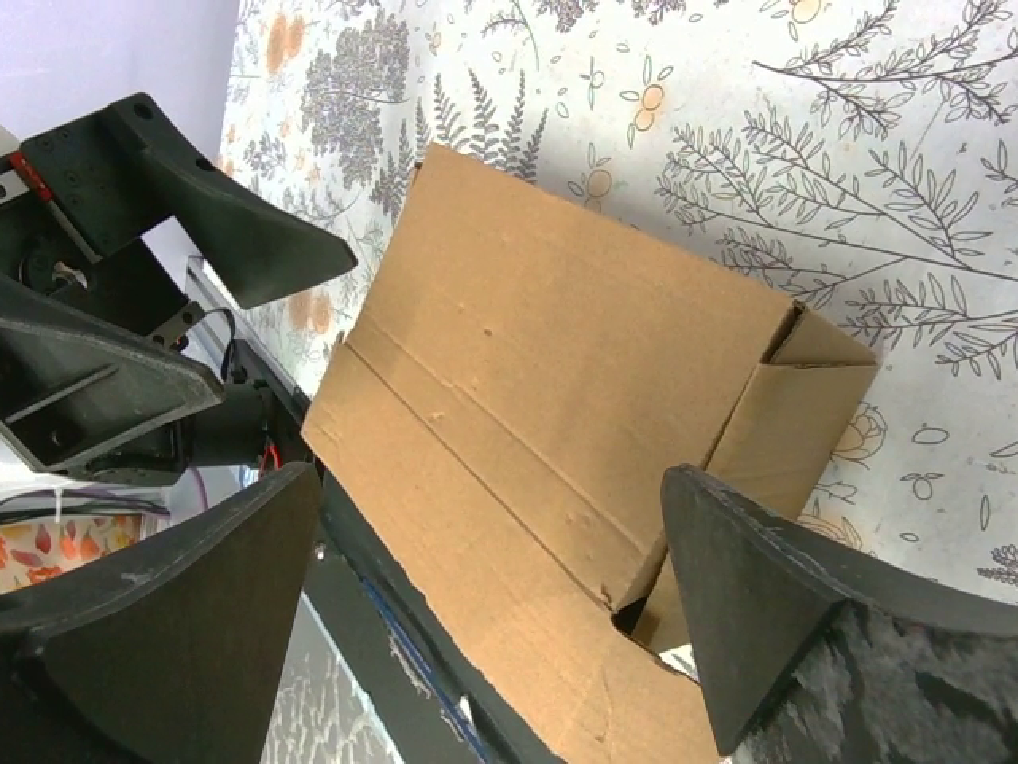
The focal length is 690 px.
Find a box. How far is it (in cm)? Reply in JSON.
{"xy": [563, 358], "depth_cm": 20.6}
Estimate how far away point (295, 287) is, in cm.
30.4
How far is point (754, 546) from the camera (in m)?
0.098
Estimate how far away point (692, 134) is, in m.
0.237
